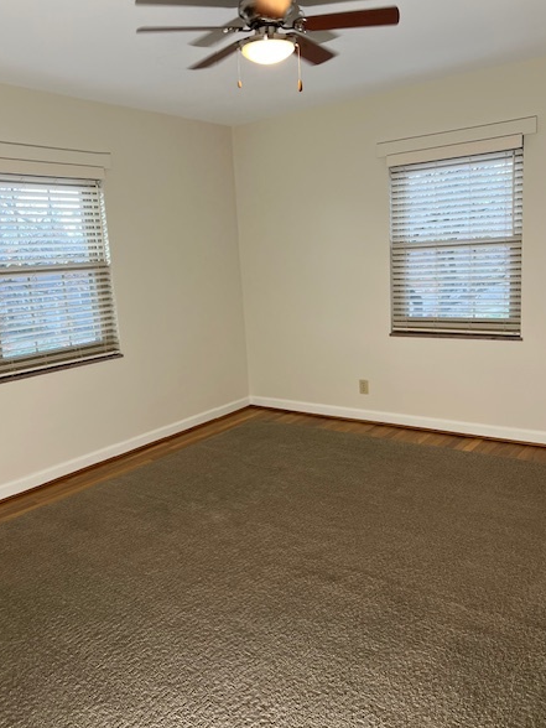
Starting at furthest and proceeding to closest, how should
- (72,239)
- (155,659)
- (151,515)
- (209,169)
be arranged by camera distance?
(209,169) → (72,239) → (151,515) → (155,659)

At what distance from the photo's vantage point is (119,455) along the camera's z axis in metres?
4.25

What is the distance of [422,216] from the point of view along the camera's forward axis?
421 cm

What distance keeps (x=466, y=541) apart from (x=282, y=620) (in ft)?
3.29

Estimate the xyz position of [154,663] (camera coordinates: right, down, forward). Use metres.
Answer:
(-0.41, 1.02, 2.03)

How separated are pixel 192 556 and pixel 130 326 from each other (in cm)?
203

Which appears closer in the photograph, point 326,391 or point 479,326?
point 479,326

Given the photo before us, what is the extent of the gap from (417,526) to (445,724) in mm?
1238

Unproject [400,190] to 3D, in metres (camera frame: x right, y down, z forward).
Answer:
(0.93, -1.26, 4.28)

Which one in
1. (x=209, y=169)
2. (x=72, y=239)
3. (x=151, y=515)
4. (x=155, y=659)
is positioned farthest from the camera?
(x=209, y=169)

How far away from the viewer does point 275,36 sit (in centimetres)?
226

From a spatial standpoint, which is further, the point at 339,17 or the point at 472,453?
the point at 472,453

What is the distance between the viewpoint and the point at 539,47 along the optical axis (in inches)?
133

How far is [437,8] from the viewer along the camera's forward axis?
2696 millimetres

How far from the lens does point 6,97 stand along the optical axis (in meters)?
3.43

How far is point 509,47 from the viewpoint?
333 cm

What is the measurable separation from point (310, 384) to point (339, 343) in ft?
1.57

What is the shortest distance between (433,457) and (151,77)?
292 cm

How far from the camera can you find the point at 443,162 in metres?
4.04

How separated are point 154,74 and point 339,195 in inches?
66.5

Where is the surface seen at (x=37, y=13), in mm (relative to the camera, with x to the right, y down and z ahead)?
(-1021, -1523, 2523)

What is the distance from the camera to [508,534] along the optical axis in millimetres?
2783

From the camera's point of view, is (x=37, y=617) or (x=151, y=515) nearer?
(x=37, y=617)
